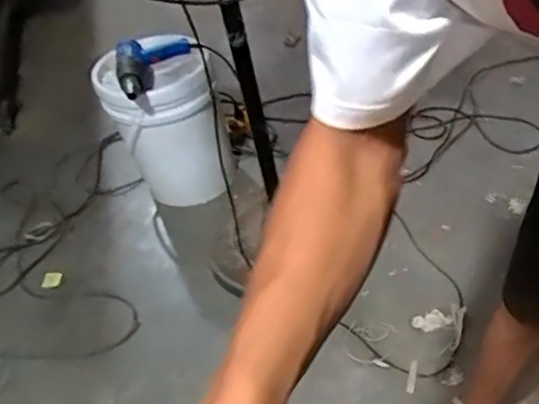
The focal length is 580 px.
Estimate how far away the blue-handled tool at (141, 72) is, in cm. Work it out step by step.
Opposite edges: (125, 95), (187, 38)
Actual span across the line of sight ≈ 21.5 cm
Span in the image = √((187 − 125)² + (95 − 38)²) = 84 px
Depth = focal length × actual span / span in the image = 580 × 21.5 / 84 = 148.5 cm
